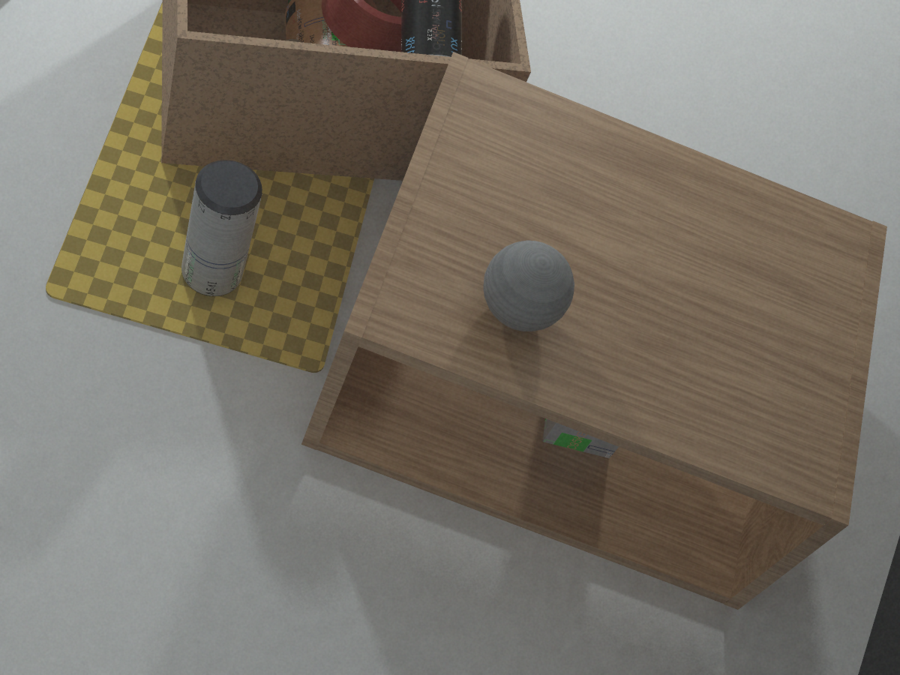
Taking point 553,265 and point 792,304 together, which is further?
point 792,304

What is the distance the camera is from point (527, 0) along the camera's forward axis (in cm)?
148.4

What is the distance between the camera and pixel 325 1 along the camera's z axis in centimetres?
126.3

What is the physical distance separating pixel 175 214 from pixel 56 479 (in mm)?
272

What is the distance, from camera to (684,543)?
119.1 cm

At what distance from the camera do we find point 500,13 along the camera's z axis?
49.75 inches

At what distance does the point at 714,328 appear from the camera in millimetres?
1085

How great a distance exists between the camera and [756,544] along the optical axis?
116.3 cm

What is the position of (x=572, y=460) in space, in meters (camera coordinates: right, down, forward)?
(0.106, 0.106, 1.203)

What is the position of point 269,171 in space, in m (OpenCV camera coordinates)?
(-0.167, -0.154, 1.286)

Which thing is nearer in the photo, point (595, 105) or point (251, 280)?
point (251, 280)

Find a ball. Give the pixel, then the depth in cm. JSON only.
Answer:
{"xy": [529, 286], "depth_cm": 98.5}

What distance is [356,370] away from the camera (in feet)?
3.913

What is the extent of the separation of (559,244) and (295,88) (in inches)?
10.90

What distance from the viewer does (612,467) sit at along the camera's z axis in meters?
1.210

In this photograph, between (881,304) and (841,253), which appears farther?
(881,304)

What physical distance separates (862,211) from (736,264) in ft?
1.298

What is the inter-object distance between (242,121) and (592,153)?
0.311 meters
